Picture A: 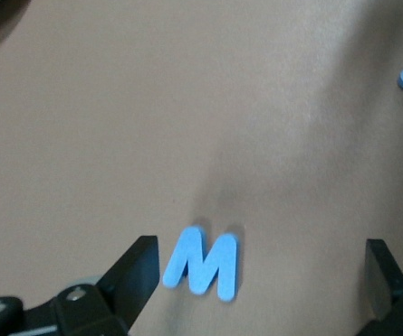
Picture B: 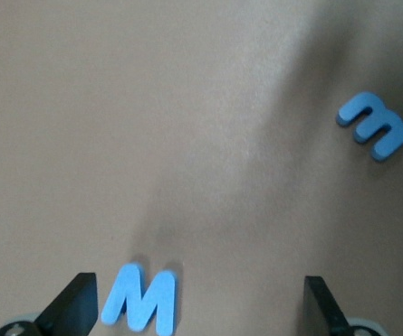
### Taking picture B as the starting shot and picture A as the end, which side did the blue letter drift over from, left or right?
left

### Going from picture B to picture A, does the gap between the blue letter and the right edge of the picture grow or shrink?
shrink

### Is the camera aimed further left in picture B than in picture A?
no

